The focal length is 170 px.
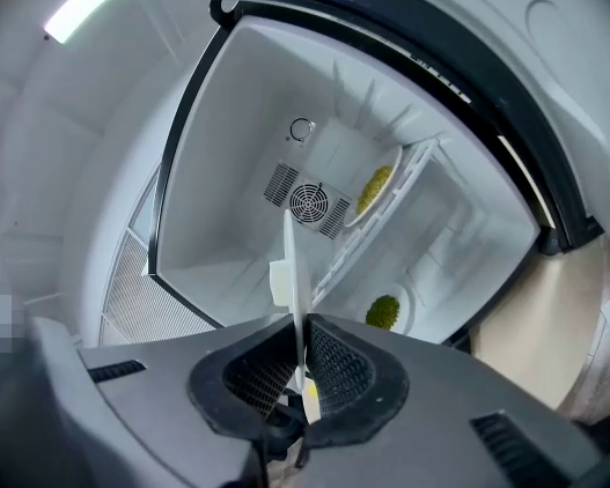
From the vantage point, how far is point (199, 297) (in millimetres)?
256

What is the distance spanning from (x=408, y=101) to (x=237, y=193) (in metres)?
0.326

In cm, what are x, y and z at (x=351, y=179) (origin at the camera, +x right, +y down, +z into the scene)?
(9.3, -12.7, 32.8)

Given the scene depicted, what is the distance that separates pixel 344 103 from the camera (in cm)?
19.2

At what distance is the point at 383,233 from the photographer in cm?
35.0

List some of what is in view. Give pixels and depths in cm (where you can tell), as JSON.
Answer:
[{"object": "open fridge", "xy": [232, 206], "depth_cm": 34.9}, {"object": "plate", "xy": [292, 268]}]

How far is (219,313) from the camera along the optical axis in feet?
0.840

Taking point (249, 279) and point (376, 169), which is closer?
point (376, 169)

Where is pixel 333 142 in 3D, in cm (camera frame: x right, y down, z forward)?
(5.7, -19.5, 30.4)

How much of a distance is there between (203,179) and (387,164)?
287mm

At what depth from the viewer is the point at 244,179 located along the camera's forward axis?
33.6 centimetres

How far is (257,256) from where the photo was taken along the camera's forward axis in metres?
0.417

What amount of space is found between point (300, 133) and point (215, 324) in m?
0.377

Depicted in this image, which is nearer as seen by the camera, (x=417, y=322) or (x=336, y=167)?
(x=417, y=322)

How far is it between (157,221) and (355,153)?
349 millimetres

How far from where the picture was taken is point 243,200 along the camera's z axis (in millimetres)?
375

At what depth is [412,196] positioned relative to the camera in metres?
0.303

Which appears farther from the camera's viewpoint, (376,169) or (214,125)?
(376,169)
